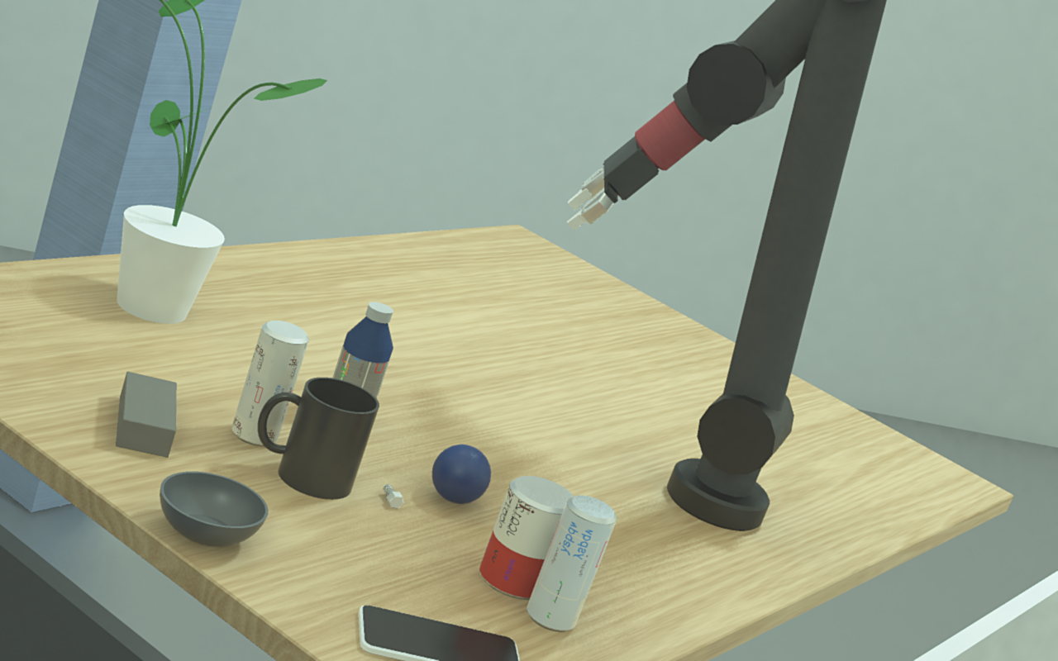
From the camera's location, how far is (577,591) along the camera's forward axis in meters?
1.777

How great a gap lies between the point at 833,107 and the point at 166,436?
0.839 metres

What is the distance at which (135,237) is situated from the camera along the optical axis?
2144 mm

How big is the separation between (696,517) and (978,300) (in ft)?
11.175

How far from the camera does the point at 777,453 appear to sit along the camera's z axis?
2486 millimetres

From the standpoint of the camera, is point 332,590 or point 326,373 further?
point 326,373

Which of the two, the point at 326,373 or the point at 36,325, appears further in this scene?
the point at 326,373

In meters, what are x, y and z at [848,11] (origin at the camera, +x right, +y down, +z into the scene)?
(0.363, -0.362, 2.014)

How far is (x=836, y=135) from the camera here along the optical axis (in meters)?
2.056

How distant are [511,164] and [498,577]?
2.955 metres

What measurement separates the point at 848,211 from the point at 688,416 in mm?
2717

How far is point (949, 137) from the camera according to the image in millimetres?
5089

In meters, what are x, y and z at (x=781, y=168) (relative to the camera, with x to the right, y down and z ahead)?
(0.298, -0.192, 2.093)

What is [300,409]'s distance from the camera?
188.6cm

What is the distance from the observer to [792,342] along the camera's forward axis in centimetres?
213.6

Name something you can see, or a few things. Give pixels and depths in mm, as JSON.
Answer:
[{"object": "phone", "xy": [428, 639], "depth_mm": 1682}, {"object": "can", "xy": [522, 535], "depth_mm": 1806}]

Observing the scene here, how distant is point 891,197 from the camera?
201.34 inches

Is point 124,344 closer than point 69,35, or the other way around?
point 124,344
